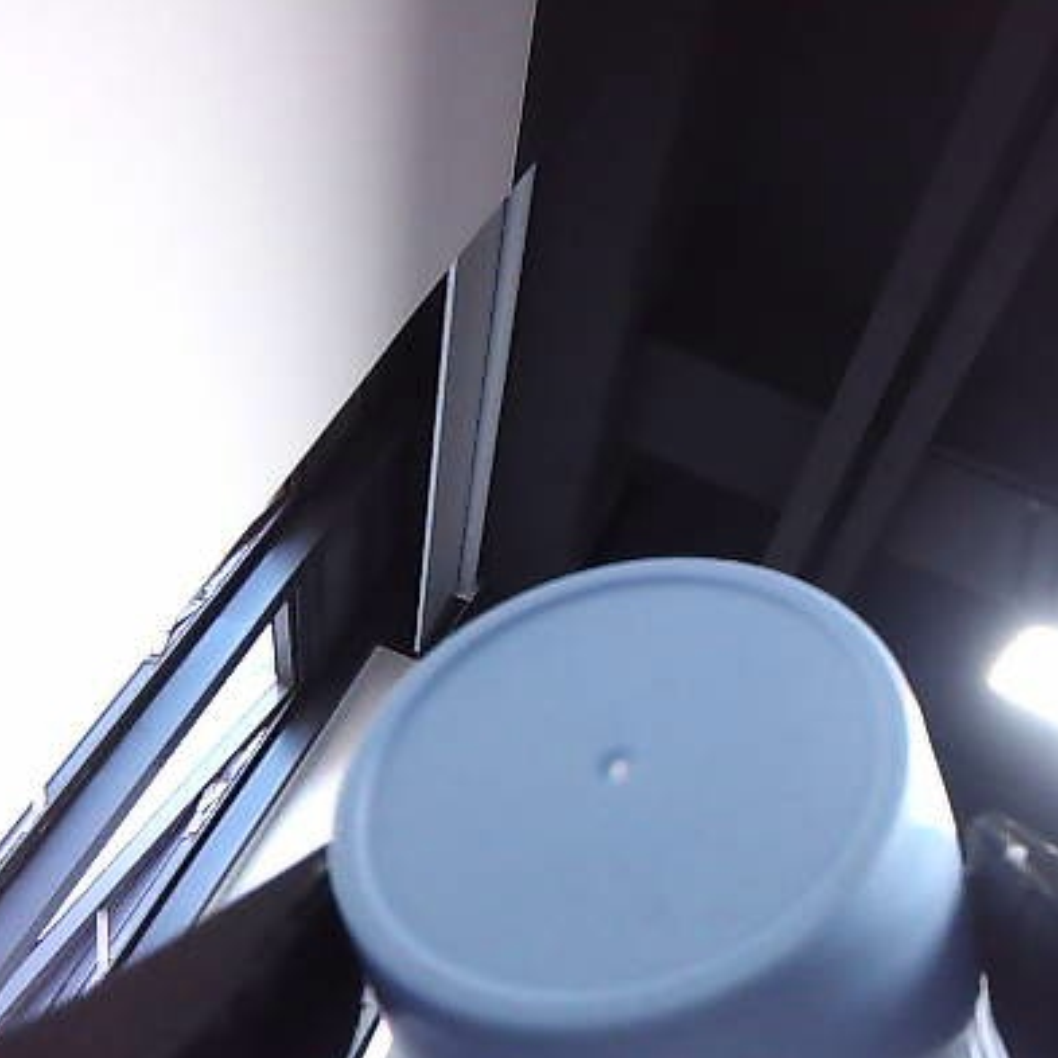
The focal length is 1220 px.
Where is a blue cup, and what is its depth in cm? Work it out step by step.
Pixel: (647, 870)
Endpoints: (396, 1034), (958, 876)
Apparent size = sqrt((958 - 396)**2 + (1034 - 876)**2) = 584 px
Physical size ~ 5.3 cm
Distance from the camera = focal length * physical size / apparent size = 1220 * 5.3 / 584 = 11.1 cm
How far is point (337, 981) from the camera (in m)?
0.117
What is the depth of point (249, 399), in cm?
142.5
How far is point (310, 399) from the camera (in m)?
1.595
